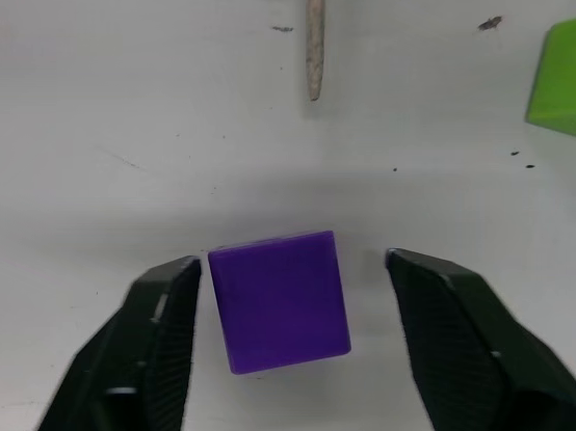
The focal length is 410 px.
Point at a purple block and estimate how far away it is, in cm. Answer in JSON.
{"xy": [278, 286], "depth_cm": 9.5}
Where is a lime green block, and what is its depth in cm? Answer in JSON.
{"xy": [559, 98], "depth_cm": 11.3}
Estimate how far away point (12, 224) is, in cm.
11.1
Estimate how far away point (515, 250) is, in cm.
11.6
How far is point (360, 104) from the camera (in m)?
0.114
